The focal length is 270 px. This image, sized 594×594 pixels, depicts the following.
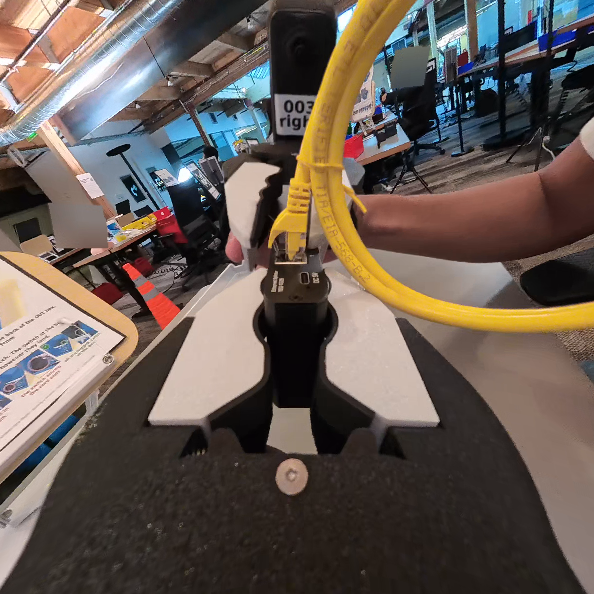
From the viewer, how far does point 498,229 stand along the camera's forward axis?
303mm

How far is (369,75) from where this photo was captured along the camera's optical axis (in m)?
1.98

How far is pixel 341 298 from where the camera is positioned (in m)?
0.10

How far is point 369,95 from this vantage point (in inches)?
81.32

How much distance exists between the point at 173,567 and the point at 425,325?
38.5 centimetres

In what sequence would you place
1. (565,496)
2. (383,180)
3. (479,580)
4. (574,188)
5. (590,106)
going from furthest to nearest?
(383,180)
(590,106)
(574,188)
(565,496)
(479,580)

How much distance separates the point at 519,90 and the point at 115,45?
17.380 ft

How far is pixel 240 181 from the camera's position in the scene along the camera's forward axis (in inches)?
5.96

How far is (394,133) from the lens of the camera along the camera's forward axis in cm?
182.0

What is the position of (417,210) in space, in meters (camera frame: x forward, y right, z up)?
(0.304, 0.138, 0.099)

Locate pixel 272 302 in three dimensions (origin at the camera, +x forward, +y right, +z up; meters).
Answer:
(0.085, -0.008, -0.002)

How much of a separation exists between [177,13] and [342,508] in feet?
16.45

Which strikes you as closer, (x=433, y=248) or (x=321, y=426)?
(x=321, y=426)

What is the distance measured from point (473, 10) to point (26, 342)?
717.7 cm

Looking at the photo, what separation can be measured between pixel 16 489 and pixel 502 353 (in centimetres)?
71.6

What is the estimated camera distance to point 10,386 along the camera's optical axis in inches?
12.26

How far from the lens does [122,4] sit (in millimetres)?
2989

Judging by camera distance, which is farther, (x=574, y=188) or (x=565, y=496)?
(x=574, y=188)

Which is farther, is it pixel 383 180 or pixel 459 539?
pixel 383 180

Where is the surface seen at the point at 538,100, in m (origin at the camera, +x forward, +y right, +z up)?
(2.565, 2.358, 1.918)

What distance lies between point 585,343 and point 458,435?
4.399 ft

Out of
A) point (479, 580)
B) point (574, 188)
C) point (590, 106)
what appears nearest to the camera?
point (479, 580)

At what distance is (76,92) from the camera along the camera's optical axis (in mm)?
3703
